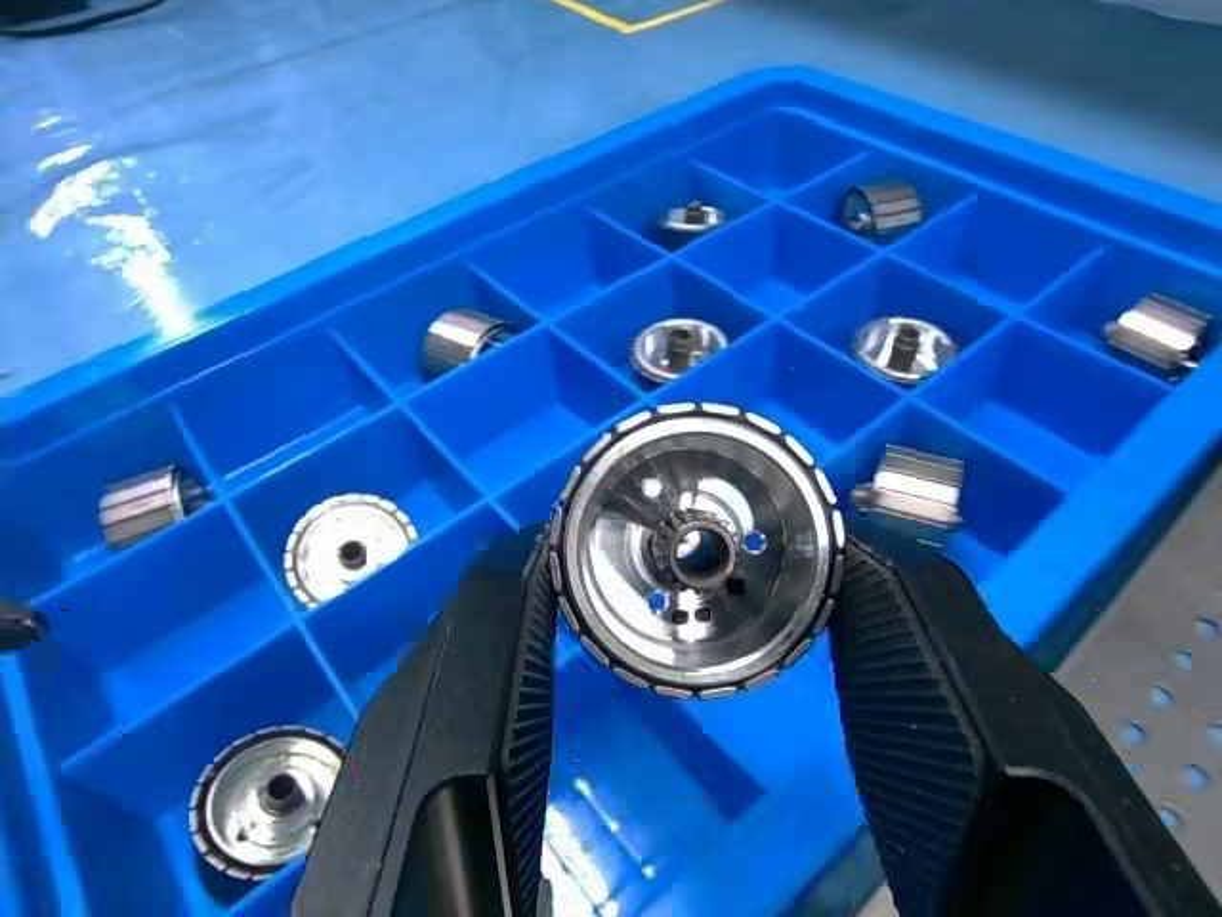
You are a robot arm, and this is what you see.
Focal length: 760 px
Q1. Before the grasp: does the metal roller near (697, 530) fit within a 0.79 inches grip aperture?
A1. no

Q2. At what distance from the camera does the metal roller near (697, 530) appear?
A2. 3.6 inches

